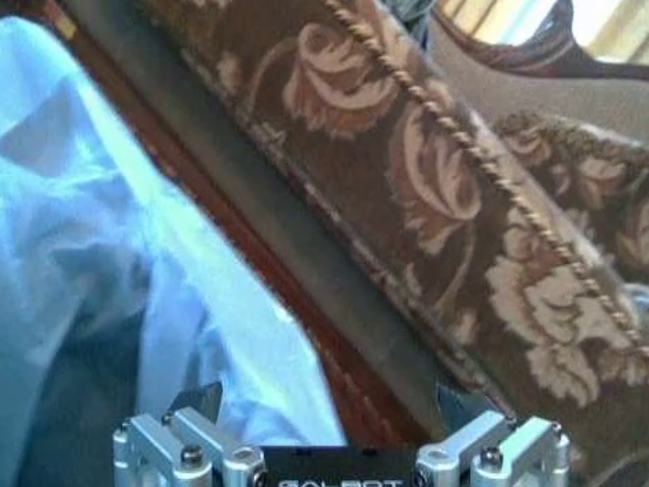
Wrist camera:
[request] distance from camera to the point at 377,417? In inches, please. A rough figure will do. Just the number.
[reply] 27
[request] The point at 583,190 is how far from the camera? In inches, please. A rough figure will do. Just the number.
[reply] 46
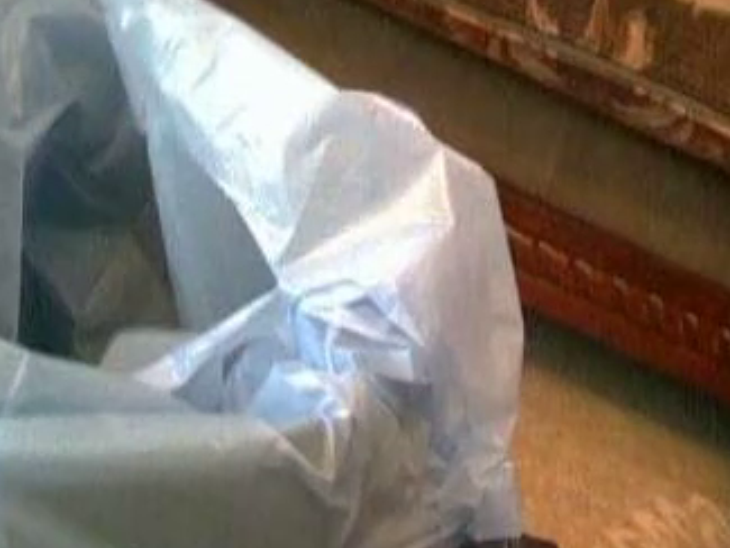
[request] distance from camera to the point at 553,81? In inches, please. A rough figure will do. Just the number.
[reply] 26
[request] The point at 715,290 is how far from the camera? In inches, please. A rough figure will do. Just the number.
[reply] 28
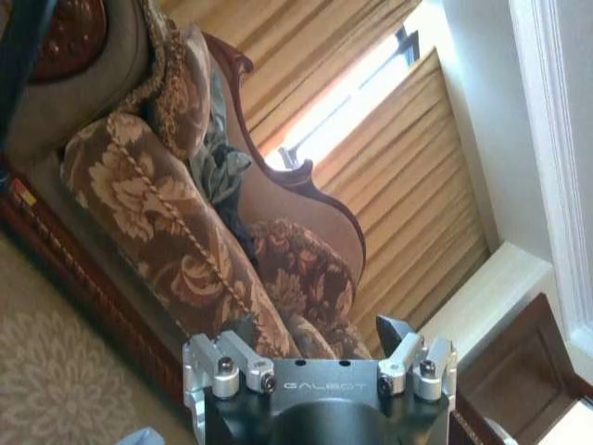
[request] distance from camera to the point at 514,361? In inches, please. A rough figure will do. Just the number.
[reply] 92
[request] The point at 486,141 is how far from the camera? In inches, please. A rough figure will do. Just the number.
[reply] 102
